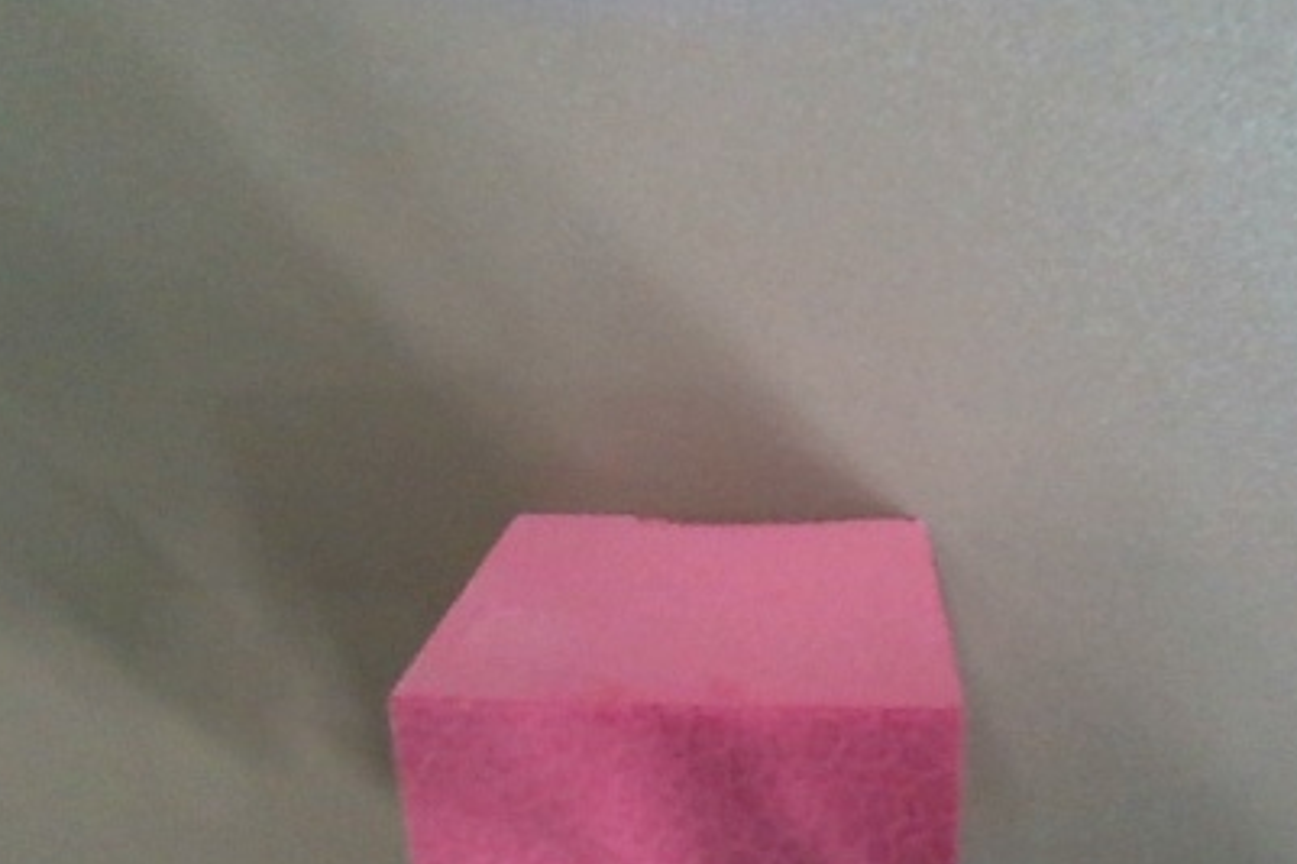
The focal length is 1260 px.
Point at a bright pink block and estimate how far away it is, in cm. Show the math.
Location: (680, 736)
Endpoints: (406, 821), (956, 831)
Apparent size = √((956 - 406)² + (831 - 821)²) = 550 px
Real size ≈ 5.7 cm
Distance from the camera = focal length × real size / apparent size = 1260 × 5.7 / 550 = 13.1 cm
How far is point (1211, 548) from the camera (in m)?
0.180
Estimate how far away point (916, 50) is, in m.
0.156
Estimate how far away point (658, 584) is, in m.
0.158
